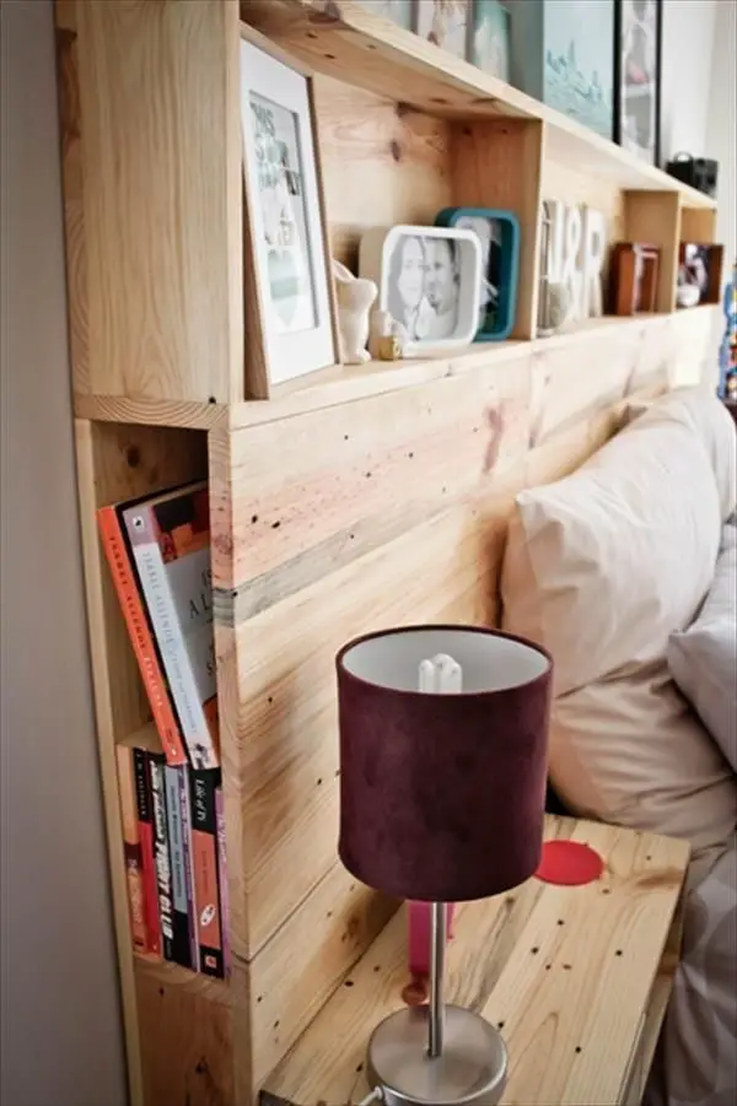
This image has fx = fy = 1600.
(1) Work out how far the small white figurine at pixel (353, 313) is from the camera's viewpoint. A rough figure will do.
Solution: About 1.4 m
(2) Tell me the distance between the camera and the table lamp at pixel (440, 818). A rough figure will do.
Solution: About 1.2 m
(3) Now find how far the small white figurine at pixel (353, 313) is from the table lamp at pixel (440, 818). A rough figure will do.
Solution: About 0.5 m
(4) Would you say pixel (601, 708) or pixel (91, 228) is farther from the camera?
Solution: Pixel (601, 708)
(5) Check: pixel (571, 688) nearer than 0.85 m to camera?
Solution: No
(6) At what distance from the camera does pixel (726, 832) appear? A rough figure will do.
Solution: About 1.7 m
